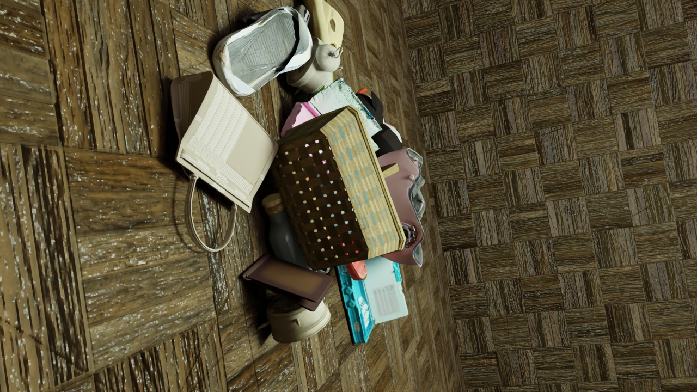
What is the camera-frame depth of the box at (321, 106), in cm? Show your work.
Edges: (289, 114), (381, 129)
Real span across the view ≈ 18.7 cm
Span in the image = √((381 − 289)² + (129 − 114)²) = 93 px
Focal length ≈ 500 px
Depth = focal length × real span / span in the image = 500 × 18.7 / 93 = 100.5 cm
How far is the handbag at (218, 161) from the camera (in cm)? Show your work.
Edges: (196, 73), (224, 247)
Real span across the view ≈ 22.8 cm
Span in the image = √((224 − 196)² + (247 − 73)²) = 176 px
Depth = focal length × real span / span in the image = 500 × 22.8 / 176 = 64.8 cm
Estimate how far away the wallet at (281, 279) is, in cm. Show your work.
Edges: (252, 263), (324, 298)
Real span across the view ≈ 11.7 cm
Span in the image = √((324 − 252)² + (298 − 263)²) = 80 px
Depth = focal length × real span / span in the image = 500 × 11.7 / 80 = 73.1 cm
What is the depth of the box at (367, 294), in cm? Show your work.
Edges: (340, 265), (358, 343)
Real span across the view ≈ 18.4 cm
Span in the image = √((358 − 340)² + (343 − 265)²) = 80 px
Depth = focal length × real span / span in the image = 500 × 18.4 / 80 = 115.0 cm
